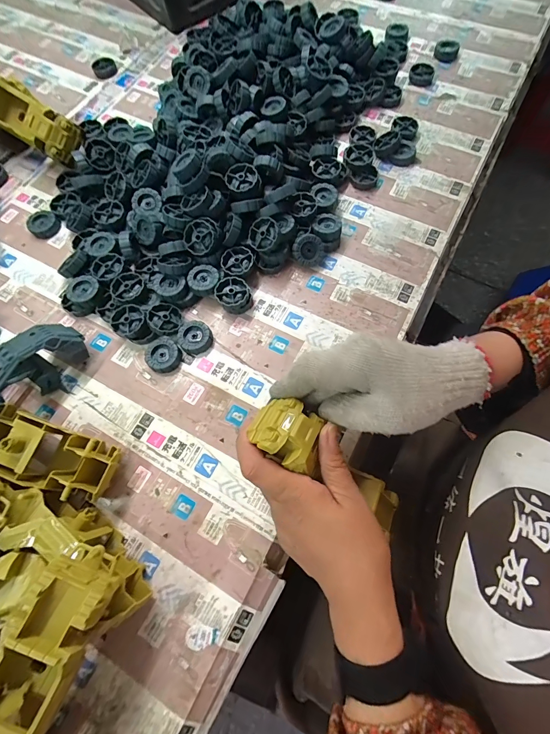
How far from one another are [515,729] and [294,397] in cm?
24.0

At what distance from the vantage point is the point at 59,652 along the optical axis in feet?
0.795

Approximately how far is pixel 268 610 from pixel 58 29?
38.90 inches

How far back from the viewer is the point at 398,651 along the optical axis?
231 mm

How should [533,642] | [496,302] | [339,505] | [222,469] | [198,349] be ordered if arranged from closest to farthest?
1. [533,642]
2. [339,505]
3. [222,469]
4. [198,349]
5. [496,302]

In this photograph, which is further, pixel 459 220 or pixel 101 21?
pixel 101 21

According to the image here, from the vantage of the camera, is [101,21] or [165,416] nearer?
[165,416]

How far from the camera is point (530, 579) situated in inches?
8.40

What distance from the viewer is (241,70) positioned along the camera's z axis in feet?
1.567

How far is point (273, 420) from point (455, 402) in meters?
0.143

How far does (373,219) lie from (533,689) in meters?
0.467

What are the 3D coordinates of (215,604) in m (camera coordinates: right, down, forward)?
(-0.054, 0.219, 0.323)

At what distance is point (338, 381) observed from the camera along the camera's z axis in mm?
267

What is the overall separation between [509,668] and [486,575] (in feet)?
0.190

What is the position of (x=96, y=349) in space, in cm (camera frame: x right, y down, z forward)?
(-21.1, -2.2, 42.3)

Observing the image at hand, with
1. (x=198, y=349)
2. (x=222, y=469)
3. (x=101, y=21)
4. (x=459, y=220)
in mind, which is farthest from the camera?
(x=101, y=21)

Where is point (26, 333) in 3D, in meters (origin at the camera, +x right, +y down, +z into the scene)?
(-0.258, -0.035, 0.375)

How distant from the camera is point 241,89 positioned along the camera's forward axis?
0.456 m

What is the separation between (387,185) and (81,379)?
1.542 feet

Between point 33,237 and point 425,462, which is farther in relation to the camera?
point 33,237

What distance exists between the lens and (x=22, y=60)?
2.058ft

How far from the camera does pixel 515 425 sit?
0.258m

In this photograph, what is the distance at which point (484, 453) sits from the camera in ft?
0.917
